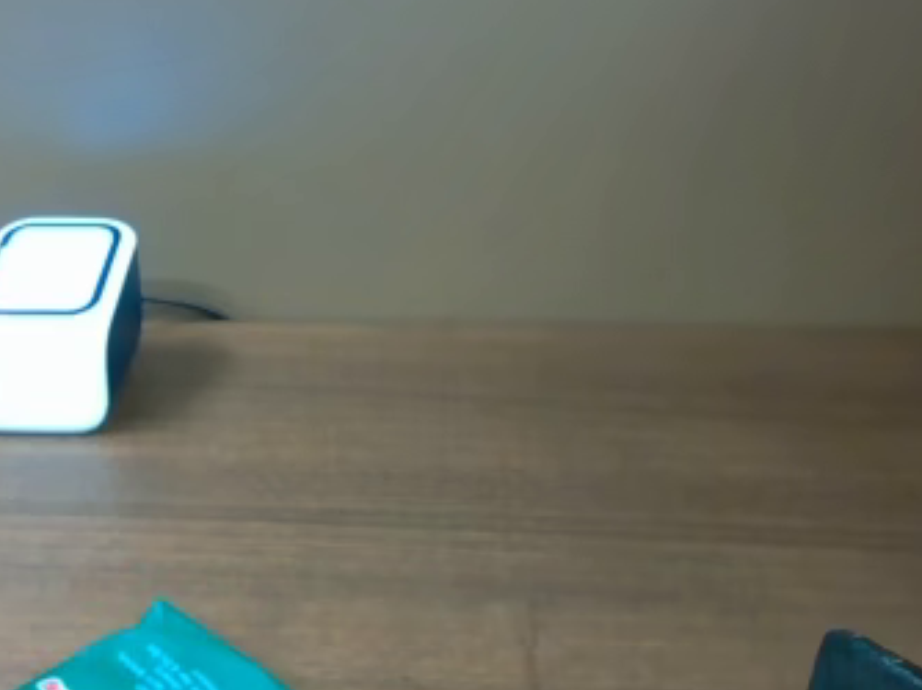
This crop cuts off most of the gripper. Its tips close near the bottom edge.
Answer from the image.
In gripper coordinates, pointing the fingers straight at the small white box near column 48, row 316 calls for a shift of 0.18 meters left and 0.12 meters down.
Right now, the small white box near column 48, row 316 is 0.44 meters from the gripper tips.
